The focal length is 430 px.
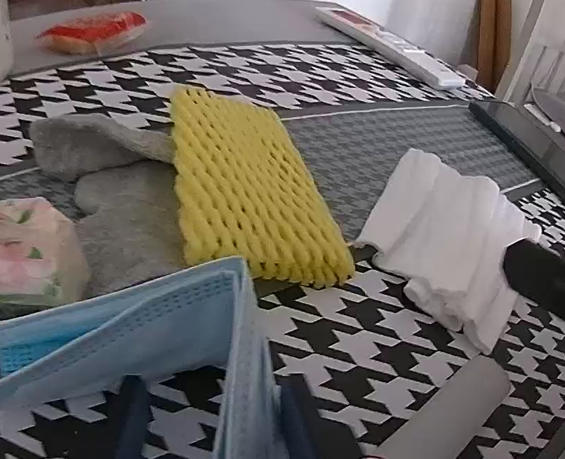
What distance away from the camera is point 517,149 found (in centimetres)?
32.8

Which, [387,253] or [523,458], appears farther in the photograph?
[387,253]

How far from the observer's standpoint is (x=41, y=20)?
35.7cm

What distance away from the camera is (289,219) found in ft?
0.56

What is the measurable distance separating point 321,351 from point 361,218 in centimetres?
8.3

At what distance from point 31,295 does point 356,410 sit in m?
0.11

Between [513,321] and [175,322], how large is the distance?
0.17m

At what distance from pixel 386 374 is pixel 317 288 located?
4.5 cm

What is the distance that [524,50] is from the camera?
1137mm

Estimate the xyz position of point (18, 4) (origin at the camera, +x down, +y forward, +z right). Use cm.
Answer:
(-191.8, 268.3, -202.0)

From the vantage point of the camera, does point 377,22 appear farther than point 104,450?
Yes

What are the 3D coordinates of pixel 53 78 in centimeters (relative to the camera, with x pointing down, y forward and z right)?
(-11.3, 26.4, -15.7)

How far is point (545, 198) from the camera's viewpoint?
29.4cm

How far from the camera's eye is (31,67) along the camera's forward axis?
0.27 m

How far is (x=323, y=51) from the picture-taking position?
1.289 ft

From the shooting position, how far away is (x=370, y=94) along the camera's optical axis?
1.102 feet

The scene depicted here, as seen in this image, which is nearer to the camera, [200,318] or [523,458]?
[200,318]

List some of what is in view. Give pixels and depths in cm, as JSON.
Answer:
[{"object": "limp blue face mask", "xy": [153, 326], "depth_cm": 10.7}]
